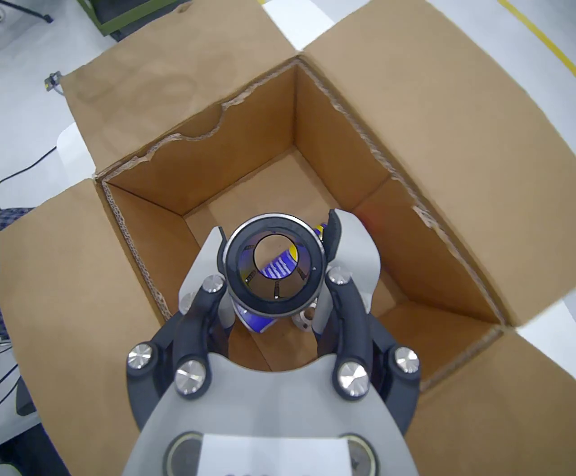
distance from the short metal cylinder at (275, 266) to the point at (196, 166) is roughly 0.153 m
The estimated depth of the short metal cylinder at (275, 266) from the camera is 0.272 m.
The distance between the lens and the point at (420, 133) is 0.169 m.
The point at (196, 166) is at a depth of 0.252 m.
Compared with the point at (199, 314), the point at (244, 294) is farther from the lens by 0.024 m.
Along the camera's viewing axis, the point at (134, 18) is 1.030 m out.
